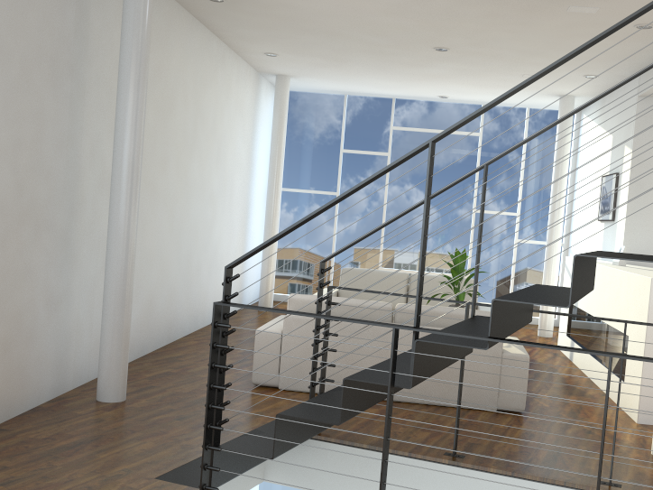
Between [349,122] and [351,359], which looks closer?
[351,359]

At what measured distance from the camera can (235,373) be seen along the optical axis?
16.7 ft

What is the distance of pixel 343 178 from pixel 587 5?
471cm

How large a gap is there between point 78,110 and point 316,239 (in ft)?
17.0

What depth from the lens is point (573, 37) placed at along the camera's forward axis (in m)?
5.45

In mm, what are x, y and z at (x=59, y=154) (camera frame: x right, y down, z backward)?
(-1309, -442, -4002)

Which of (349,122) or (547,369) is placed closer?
(547,369)

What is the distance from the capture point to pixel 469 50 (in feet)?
20.3

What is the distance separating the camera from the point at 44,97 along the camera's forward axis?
381 centimetres

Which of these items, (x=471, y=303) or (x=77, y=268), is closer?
(x=471, y=303)

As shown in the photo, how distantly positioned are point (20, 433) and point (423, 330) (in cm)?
197

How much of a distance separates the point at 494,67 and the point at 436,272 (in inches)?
115

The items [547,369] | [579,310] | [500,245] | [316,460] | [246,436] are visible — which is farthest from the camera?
[500,245]

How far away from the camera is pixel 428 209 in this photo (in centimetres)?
268

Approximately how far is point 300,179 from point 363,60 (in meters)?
2.48

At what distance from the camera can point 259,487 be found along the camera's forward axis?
9.21 m

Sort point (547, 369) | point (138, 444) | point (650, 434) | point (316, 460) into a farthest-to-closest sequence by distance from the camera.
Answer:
point (547, 369) → point (650, 434) → point (316, 460) → point (138, 444)

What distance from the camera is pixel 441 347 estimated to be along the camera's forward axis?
2.99 m

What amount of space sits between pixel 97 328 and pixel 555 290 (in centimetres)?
270

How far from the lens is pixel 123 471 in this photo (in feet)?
10.3

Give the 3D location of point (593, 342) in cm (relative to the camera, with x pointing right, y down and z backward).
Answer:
(200, 73, -589)

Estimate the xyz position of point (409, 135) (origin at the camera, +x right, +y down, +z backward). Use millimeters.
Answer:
(936, -1235, -9024)

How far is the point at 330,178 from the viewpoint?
9.15m
